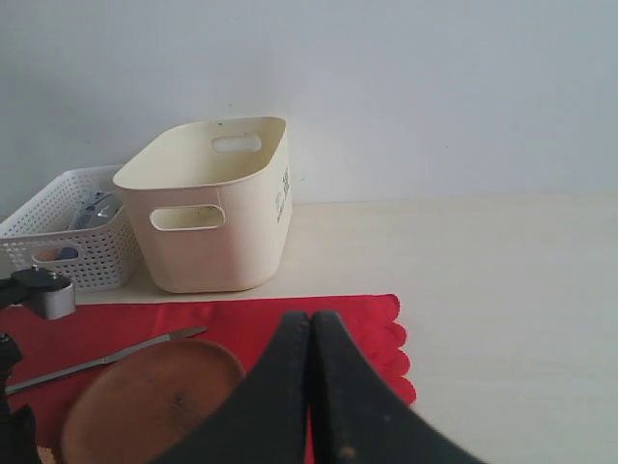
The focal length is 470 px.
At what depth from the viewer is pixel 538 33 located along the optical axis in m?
0.587

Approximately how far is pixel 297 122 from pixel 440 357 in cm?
38.6

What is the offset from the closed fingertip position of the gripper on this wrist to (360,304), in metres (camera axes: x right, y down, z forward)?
(0.053, 0.060, 0.362)

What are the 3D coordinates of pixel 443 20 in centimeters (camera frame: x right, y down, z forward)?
(16.9, -23.7, 59.4)

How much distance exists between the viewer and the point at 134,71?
679 mm

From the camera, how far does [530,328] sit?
454mm

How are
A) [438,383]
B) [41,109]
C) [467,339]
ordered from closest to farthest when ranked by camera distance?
[438,383]
[467,339]
[41,109]

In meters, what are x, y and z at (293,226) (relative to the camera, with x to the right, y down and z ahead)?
(-0.020, 0.020, 0.684)

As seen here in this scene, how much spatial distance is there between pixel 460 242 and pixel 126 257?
0.418 metres

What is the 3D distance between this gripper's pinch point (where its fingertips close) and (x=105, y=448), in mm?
333

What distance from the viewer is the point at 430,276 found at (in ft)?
1.779

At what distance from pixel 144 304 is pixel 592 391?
44.1cm

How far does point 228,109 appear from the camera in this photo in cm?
69.0

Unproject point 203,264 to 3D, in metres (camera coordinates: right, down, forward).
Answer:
(-0.116, 0.058, 0.533)

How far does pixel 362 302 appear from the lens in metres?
0.485

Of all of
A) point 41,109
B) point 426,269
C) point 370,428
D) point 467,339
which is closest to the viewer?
point 370,428

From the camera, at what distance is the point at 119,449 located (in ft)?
1.215

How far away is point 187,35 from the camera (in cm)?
64.5

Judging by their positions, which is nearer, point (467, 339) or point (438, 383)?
point (438, 383)

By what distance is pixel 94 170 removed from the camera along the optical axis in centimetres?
73.8

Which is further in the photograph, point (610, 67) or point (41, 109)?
point (41, 109)

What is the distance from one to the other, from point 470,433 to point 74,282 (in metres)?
0.474

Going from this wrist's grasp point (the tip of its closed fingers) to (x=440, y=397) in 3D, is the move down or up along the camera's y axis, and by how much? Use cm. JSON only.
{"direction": "down", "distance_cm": 11.8}

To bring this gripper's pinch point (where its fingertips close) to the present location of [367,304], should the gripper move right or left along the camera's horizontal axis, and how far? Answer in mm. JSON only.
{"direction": "right", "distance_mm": 59}

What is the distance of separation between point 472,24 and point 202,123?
15.21 inches

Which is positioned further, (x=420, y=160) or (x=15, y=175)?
(x=15, y=175)

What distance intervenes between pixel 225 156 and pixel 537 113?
440mm
